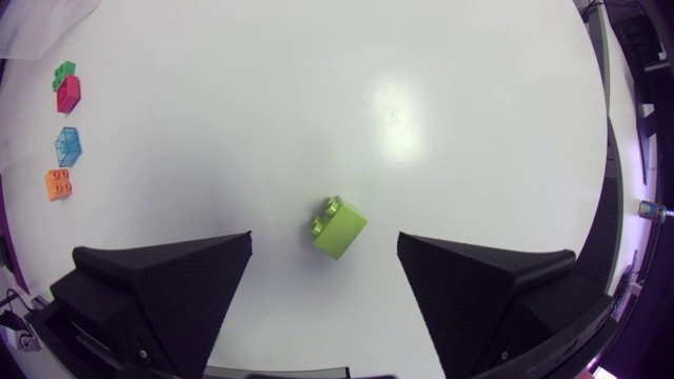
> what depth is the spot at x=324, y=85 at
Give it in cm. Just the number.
16.2
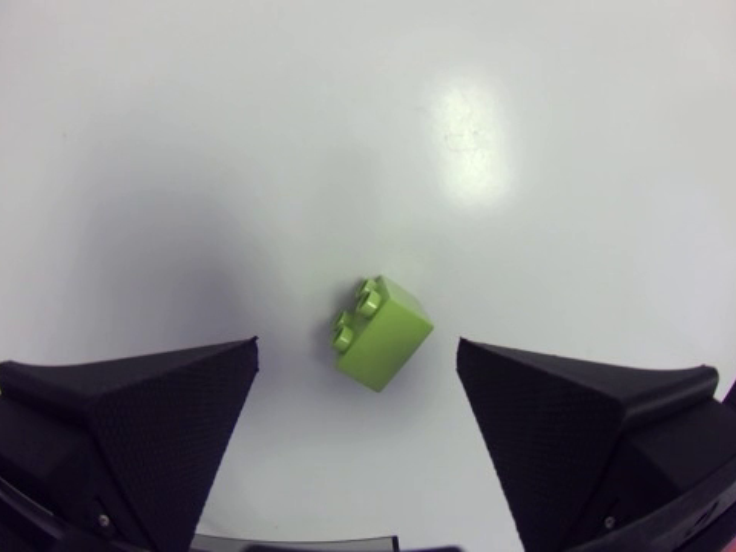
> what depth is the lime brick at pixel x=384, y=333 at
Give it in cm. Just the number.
11.4
